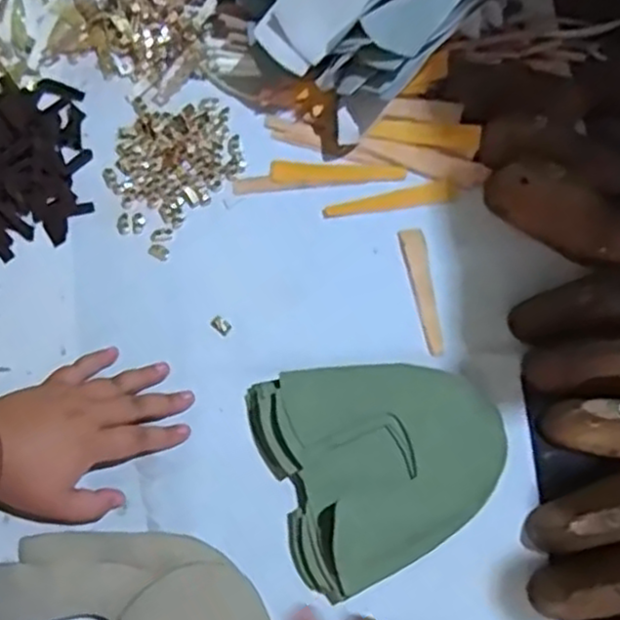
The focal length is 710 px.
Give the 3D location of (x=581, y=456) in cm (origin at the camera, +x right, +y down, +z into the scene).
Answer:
(20.9, 12.0, 60.2)

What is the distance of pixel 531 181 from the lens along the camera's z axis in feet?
2.115

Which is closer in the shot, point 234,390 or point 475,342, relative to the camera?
point 234,390

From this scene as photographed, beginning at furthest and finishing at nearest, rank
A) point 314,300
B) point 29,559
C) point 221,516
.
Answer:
point 314,300
point 221,516
point 29,559

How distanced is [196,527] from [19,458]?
149 millimetres

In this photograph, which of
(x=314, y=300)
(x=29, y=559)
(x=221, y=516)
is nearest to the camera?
(x=29, y=559)

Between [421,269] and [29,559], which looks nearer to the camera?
[29,559]

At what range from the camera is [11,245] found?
0.570 m

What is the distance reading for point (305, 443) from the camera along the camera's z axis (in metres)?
0.541

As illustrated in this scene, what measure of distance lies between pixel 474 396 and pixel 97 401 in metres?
0.288

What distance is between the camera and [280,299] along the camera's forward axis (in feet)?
1.962

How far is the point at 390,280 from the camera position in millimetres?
634

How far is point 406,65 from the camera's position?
60.1 cm

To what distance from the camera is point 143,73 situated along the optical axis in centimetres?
65.3

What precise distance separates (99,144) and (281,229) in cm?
17.6

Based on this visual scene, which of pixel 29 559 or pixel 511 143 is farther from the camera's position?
pixel 511 143

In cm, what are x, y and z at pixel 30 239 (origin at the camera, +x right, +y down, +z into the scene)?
(-23.5, -6.0, 57.8)

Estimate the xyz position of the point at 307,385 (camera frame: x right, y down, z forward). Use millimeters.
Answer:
(-4, 60, 555)

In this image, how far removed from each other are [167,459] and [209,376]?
75 mm

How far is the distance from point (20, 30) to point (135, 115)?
129 millimetres

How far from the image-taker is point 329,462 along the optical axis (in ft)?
1.773

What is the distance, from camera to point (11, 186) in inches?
22.61

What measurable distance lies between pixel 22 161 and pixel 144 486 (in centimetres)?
28.8
